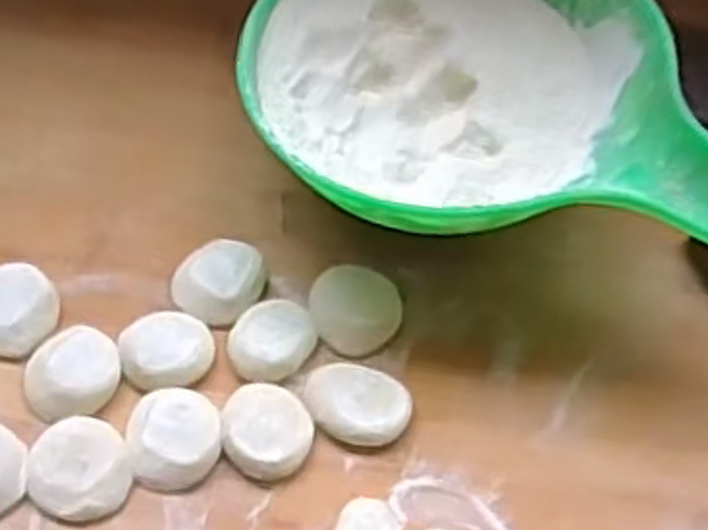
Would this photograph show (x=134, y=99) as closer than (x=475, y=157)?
No

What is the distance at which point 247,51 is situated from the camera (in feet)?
1.561

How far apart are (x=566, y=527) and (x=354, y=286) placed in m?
0.126

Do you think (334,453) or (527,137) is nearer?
(334,453)

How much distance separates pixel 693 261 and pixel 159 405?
237 millimetres

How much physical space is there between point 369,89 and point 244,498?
0.184 m

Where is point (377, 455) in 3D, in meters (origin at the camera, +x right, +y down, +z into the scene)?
(0.009, 0.075, 0.445)

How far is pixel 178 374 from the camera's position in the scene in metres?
0.447

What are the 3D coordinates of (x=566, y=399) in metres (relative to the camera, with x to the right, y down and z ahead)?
(0.084, 0.054, 0.462)

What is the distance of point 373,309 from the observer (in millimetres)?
472

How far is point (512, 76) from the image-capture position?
50.1 centimetres

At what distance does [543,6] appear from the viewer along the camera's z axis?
1.696 ft

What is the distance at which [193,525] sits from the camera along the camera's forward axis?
0.422 m

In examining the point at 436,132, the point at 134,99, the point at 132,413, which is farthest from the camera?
the point at 134,99

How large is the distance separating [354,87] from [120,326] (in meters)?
0.145

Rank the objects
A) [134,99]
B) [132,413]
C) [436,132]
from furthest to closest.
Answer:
[134,99] > [436,132] > [132,413]

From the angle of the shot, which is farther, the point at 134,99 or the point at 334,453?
the point at 134,99

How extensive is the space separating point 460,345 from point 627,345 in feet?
0.223

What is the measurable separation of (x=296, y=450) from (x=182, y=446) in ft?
0.146

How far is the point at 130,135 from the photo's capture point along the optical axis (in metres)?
0.522

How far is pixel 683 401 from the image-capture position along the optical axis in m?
0.467

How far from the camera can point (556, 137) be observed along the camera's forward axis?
0.487 m

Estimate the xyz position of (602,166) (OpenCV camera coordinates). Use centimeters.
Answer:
(9.9, -4.0, 46.8)
